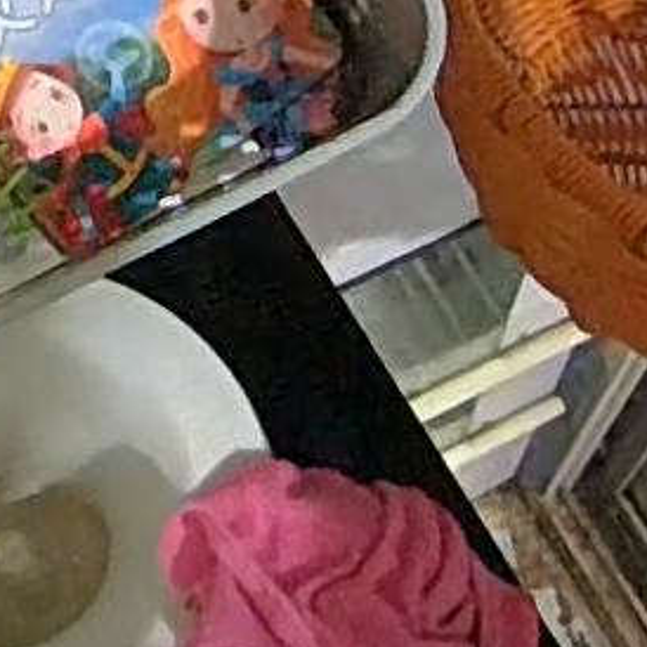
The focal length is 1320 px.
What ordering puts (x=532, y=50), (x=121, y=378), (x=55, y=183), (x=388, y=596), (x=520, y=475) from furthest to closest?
(x=520, y=475), (x=532, y=50), (x=121, y=378), (x=388, y=596), (x=55, y=183)

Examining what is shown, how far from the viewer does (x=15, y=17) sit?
36.3 centimetres

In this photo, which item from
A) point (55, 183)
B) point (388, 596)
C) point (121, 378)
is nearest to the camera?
point (55, 183)

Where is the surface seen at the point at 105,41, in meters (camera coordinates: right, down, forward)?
(-0.061, -0.079, 0.369)

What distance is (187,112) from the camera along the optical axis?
371 millimetres

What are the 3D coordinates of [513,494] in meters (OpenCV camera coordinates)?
(0.224, 0.203, 1.584)

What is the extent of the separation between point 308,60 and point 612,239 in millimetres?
105

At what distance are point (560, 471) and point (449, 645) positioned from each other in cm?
108.4

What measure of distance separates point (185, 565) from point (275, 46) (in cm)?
15.7

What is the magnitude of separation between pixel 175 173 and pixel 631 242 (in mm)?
134

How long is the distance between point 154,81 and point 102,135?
2.2 cm

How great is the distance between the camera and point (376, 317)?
3.373 ft

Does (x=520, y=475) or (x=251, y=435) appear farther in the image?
(x=520, y=475)

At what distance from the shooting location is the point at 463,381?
105.8 centimetres

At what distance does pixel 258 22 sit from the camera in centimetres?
37.8

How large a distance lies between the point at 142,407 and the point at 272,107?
0.116m

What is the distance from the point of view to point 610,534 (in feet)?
4.684

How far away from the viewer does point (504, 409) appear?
123.9cm

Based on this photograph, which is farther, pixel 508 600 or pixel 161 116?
pixel 508 600

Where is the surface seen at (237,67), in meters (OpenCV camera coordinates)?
(-0.025, -0.073, 0.377)

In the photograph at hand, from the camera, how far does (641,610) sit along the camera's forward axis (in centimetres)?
142.0

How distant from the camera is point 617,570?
1.430m

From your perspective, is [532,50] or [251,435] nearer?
[251,435]
